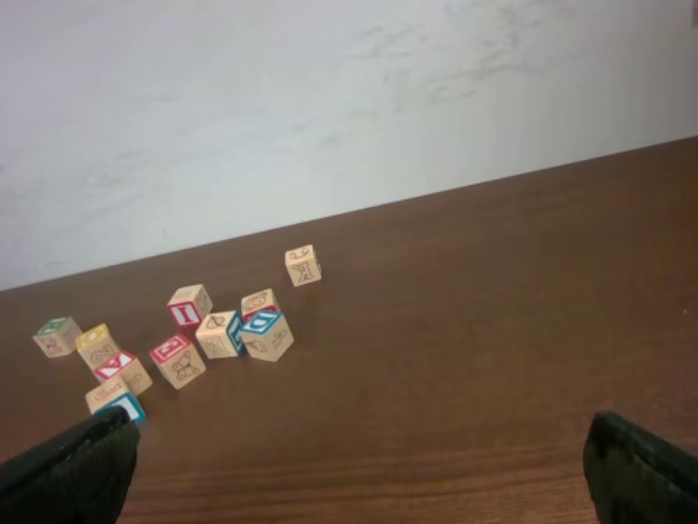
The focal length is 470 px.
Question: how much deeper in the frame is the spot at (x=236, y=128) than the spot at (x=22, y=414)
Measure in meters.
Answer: about 0.153 meters

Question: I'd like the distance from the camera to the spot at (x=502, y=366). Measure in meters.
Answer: about 0.329 meters

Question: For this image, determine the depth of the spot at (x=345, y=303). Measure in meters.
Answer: about 0.450 meters

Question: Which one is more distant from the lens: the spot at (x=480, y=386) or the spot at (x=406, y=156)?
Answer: the spot at (x=406, y=156)

